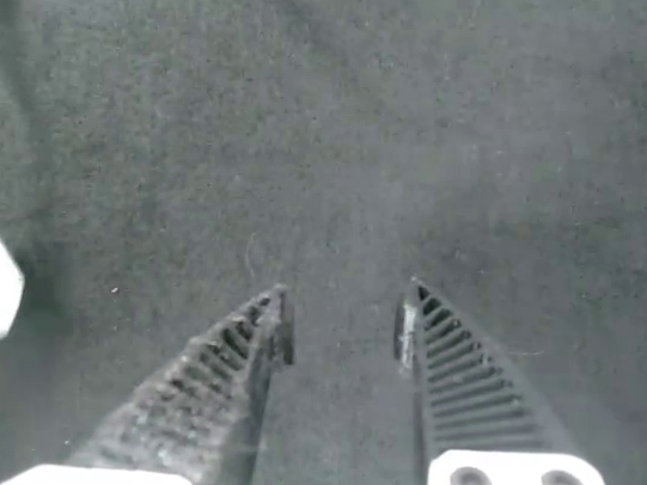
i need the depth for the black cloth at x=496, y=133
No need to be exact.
20 centimetres
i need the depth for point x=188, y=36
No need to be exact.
20 centimetres
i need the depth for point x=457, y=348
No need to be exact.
11 centimetres
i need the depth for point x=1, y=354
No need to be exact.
19 centimetres
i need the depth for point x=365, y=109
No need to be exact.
20 centimetres
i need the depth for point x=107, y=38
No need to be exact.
20 centimetres
